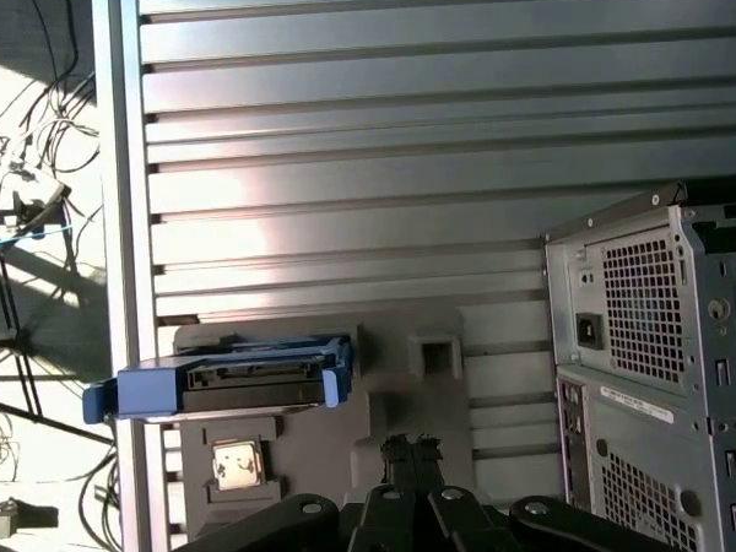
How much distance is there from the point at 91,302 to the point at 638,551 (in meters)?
1.330

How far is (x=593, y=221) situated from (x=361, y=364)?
0.188 meters

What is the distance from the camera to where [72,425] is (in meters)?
1.187

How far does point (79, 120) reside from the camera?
3.963 feet

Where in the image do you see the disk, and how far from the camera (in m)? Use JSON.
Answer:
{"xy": [247, 378], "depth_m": 0.218}

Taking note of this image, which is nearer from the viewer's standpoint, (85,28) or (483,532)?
(483,532)

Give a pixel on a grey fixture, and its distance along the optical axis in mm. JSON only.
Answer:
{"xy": [400, 412], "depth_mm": 365}

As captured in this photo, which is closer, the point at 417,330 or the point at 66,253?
the point at 417,330

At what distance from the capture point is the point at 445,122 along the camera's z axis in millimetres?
380

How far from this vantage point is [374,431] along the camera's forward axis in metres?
0.362

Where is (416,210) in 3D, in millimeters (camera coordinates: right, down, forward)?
(38, -51, 377)

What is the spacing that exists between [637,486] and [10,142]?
146.4 cm

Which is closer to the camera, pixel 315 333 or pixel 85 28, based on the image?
pixel 315 333

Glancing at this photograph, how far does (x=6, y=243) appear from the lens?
3.843 feet

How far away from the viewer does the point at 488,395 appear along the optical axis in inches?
14.58

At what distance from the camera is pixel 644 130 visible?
1.246ft

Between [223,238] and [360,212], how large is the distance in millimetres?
107

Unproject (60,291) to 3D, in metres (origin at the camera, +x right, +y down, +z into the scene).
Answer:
(-0.756, 0.038, 1.194)

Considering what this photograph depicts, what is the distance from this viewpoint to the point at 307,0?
383 millimetres

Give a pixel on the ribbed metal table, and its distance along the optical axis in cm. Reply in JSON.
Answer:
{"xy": [412, 166], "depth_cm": 37.8}
